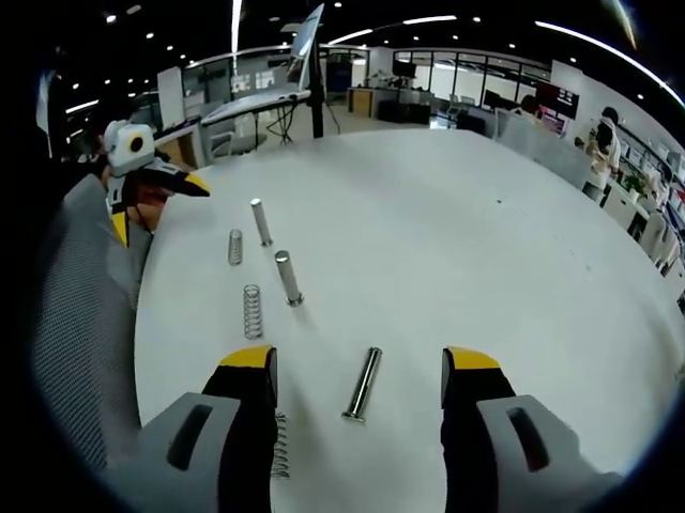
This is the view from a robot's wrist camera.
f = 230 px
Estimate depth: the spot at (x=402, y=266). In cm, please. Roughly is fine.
23 cm
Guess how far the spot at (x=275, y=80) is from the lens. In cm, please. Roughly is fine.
388 cm
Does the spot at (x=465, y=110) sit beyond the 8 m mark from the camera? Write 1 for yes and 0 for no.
0
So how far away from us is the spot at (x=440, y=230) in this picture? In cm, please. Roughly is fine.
28 cm
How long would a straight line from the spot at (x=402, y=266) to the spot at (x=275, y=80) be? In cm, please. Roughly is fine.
570 cm
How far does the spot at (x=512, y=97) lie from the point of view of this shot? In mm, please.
3081 mm
